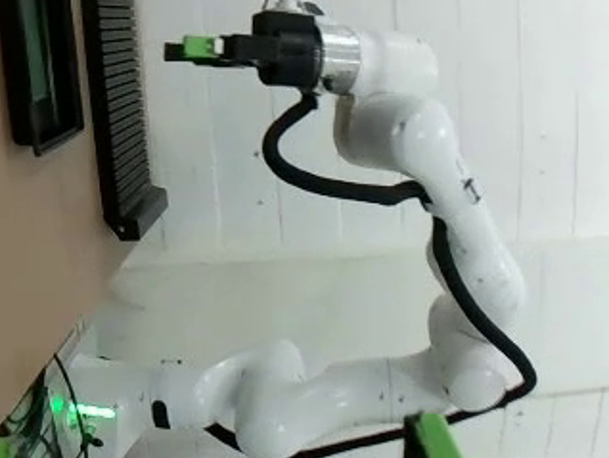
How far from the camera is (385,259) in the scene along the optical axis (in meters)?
2.11

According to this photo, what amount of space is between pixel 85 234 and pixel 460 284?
473mm

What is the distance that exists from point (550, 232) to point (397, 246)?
1.585 feet

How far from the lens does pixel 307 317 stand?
2172 mm

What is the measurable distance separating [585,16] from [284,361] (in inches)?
57.61

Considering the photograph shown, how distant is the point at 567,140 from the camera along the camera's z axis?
1989mm

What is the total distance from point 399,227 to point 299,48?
4.583 feet

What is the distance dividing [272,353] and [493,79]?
4.027ft

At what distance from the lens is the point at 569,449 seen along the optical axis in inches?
91.05

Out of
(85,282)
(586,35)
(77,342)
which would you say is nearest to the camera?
(85,282)

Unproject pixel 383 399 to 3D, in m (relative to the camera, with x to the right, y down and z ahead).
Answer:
(0.117, 0.245, 0.977)

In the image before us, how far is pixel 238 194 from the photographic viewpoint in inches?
83.03

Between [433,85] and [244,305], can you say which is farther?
[244,305]

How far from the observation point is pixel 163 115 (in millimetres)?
2039

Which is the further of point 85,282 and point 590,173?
point 590,173

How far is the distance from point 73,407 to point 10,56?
0.64 metres

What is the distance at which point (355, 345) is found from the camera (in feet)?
7.18

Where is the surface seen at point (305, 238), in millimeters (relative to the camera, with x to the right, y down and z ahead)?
(4, 30, 2142)

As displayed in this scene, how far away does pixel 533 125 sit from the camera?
1.98 meters

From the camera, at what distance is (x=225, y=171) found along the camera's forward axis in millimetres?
2090

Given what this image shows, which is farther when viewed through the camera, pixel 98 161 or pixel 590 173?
pixel 590 173

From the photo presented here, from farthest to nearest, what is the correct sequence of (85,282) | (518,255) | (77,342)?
(518,255)
(77,342)
(85,282)

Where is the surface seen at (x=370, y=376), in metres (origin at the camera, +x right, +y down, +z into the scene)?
(0.098, 0.214, 0.992)
